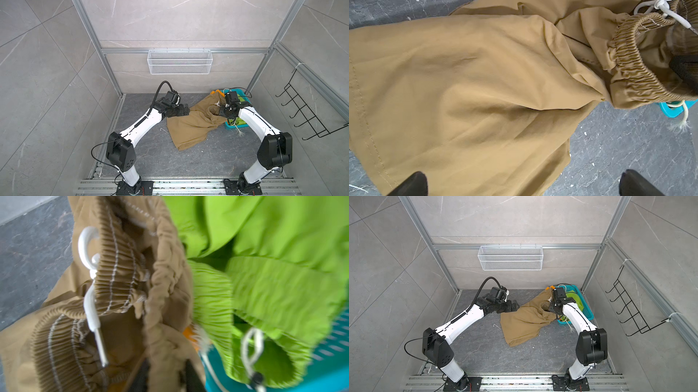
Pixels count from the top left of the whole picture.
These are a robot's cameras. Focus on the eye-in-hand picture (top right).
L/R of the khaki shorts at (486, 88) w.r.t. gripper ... left
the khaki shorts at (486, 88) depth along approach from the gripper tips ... 16.6 cm
